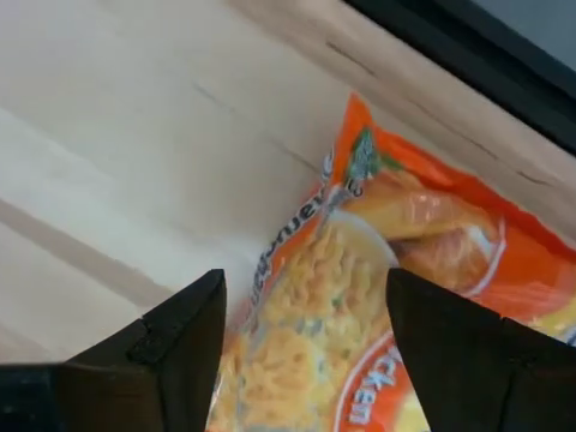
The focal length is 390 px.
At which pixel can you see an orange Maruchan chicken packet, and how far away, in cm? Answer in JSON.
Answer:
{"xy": [335, 294], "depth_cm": 12.5}

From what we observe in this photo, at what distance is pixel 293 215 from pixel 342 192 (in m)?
0.032

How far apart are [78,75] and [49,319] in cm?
10.9

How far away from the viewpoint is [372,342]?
0.129 metres

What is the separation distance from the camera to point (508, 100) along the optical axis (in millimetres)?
142

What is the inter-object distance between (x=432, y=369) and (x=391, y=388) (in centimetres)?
6.0

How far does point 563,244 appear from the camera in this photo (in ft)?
0.497

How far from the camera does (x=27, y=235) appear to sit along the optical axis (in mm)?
164

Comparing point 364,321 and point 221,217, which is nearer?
point 364,321

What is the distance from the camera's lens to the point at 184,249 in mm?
161

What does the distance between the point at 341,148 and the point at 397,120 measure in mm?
27

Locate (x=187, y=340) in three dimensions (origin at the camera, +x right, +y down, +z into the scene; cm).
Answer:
(-1.8, 2.3, 7.0)

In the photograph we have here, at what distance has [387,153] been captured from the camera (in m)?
0.138

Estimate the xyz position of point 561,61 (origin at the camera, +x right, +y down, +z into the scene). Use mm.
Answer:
(95, -54, 138)

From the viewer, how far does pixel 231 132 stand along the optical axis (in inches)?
5.90

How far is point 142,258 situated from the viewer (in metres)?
0.163

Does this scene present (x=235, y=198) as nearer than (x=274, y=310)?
No

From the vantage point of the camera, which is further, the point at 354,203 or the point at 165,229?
the point at 165,229
